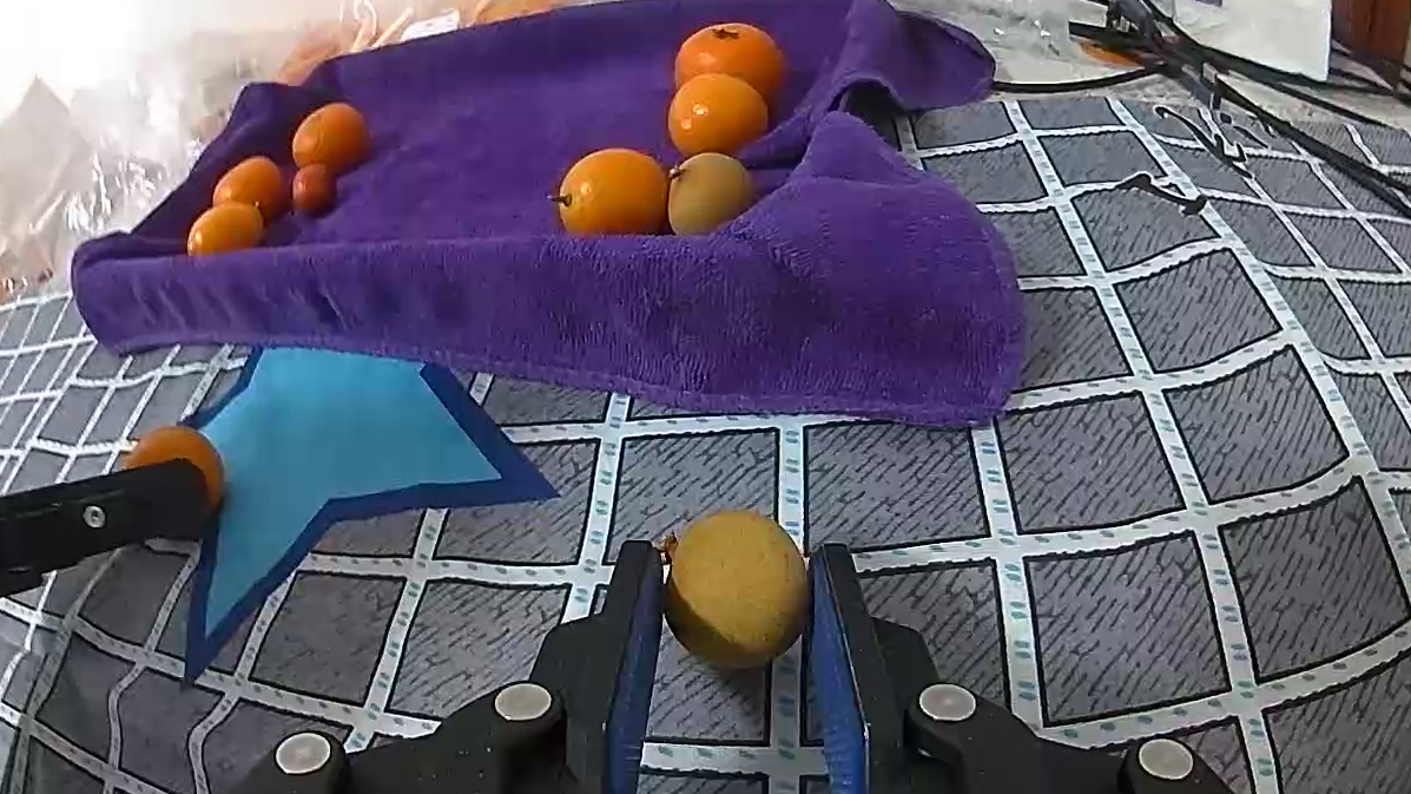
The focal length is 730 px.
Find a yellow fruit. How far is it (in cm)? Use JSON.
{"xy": [710, 185], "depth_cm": 19.6}
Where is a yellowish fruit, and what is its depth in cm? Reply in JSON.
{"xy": [736, 569], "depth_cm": 11.0}
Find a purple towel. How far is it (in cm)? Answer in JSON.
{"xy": [861, 293], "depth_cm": 15.0}
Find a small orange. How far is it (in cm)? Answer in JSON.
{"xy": [717, 111], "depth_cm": 22.8}
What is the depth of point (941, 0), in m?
0.327
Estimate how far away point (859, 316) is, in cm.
15.2
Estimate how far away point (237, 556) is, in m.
0.162
